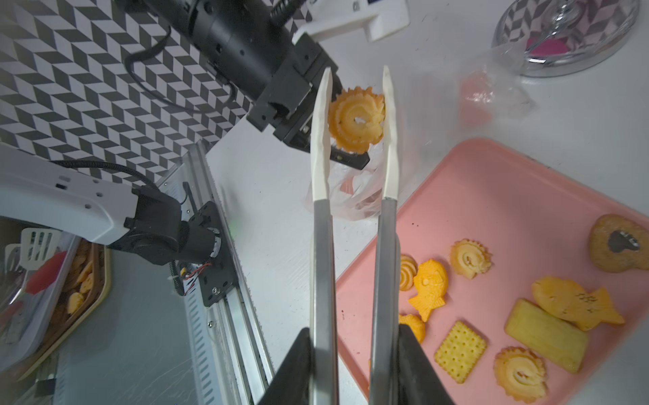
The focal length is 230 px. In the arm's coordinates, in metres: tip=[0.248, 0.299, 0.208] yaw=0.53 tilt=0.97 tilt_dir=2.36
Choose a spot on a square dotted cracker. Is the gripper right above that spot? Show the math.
Square dotted cracker: pixel (460, 350)
Where the gripper would land: (347, 340)
Offset right in the picture ~ 0.058 m
Offset up in the picture ~ -0.014 m
Picture right, in the arm's axes = (cos(yaw), sin(yaw)) = (cos(0.53), sin(0.53)) = (0.863, 0.506)
Picture up, in the arm's axes = (-sin(yaw), cos(yaw)) = (-0.506, 0.863)
Move = offset right * picture right + offset up * picture up = 0.058 * (0.863, 0.506) + (-0.014) * (-0.506, 0.863) = (0.057, 0.017) m
New position = tip + move = (0.248, 0.299) + (0.057, 0.017) = (0.305, 0.316) m
Length of the move = sqrt(0.057**2 + 0.017**2) = 0.059 m
Lined up (within 0.02 m)? 0.059 >= 0.02, so no
